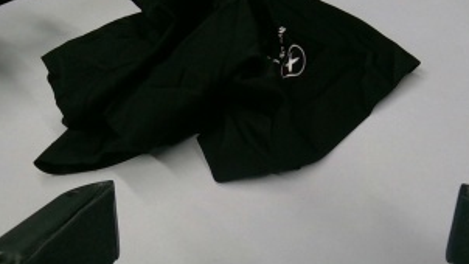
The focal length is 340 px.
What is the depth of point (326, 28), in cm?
23.0
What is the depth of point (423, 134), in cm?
19.3
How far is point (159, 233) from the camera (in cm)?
17.9
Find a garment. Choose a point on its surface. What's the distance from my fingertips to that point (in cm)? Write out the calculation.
Where the fingertips would meet: at (274, 185), depth ~ 11.2 cm
Garment: at (230, 79), depth ~ 19.3 cm
Ahead = object depth - fingertip depth = 19.3 - 11.2 = 8.1 cm
Right of the fingertips ~ -1.9 cm
Down from the fingertips ~ -5.6 cm
Total distance = sqrt(ahead**2 + right**2 + down**2) = sqrt(8.1**2 + (-1.9)**2 + (-5.6)**2) = 10.0 cm
